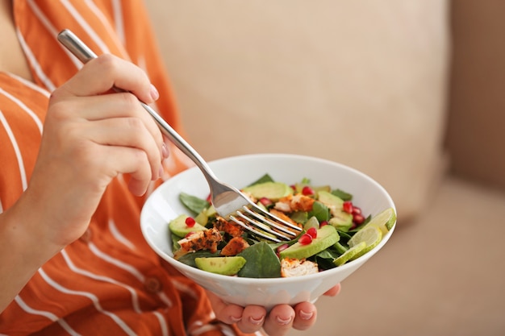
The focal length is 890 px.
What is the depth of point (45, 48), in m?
0.752
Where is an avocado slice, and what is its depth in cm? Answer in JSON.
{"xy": [314, 246], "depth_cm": 60.0}
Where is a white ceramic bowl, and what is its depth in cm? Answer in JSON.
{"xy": [242, 178], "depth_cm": 73.2}
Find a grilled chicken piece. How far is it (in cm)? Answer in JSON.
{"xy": [201, 241], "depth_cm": 61.8}
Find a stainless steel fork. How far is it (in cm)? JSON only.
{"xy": [219, 191], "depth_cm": 64.6}
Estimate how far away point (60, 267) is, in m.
0.698
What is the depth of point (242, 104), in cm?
89.1
